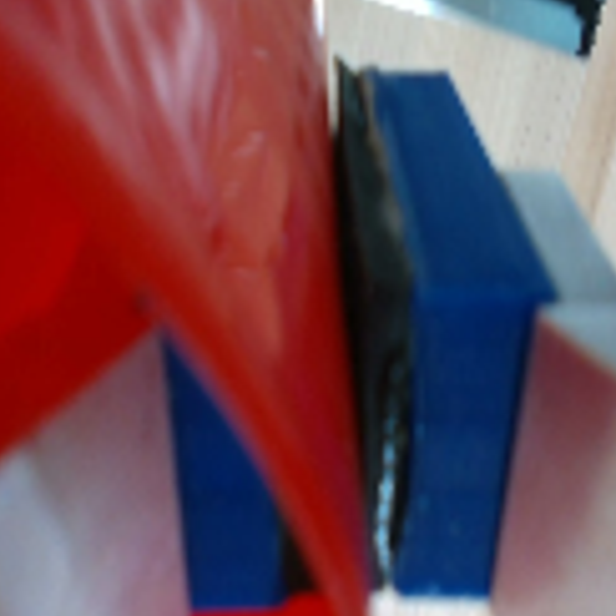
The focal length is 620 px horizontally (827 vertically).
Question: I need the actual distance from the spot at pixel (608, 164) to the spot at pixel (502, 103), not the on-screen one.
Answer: roughly 3.0 inches

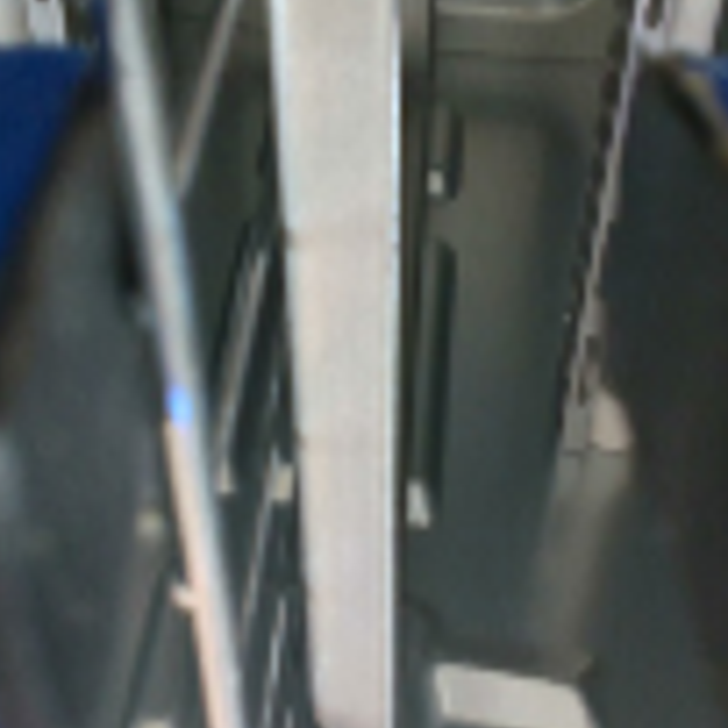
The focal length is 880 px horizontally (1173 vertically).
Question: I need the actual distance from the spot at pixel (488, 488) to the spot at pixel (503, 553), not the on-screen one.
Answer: roughly 0.5 inches

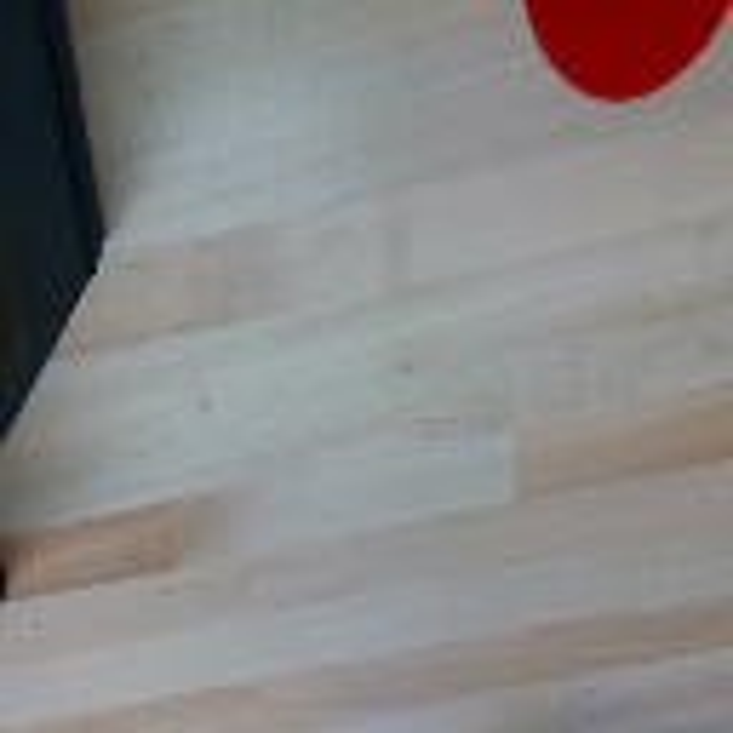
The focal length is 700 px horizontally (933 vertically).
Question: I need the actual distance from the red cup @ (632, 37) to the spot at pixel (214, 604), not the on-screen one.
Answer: roughly 12.4 inches

